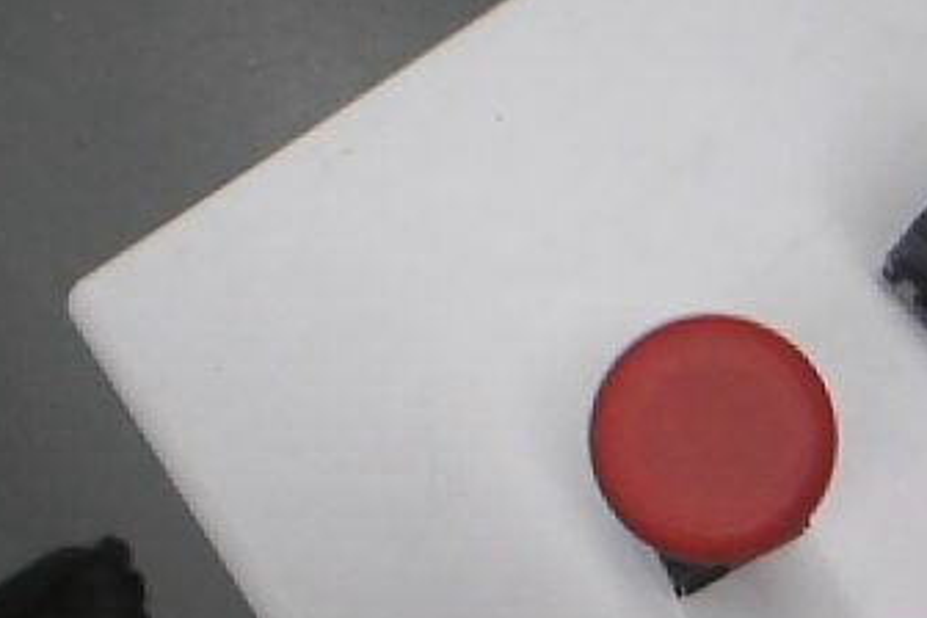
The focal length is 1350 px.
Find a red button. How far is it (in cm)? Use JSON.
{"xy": [713, 412], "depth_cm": 20.6}
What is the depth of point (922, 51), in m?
0.300
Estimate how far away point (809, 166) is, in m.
0.295
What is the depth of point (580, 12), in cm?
30.4
